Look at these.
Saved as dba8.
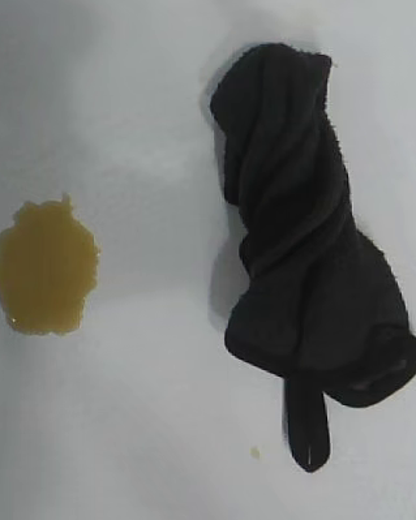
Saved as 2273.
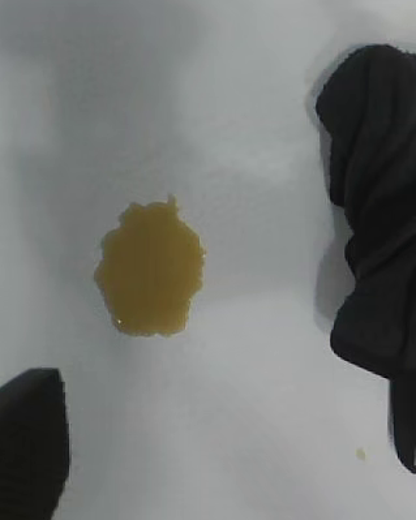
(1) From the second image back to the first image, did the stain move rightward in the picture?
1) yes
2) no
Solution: 2)
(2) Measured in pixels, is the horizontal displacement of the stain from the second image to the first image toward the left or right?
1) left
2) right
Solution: 1)
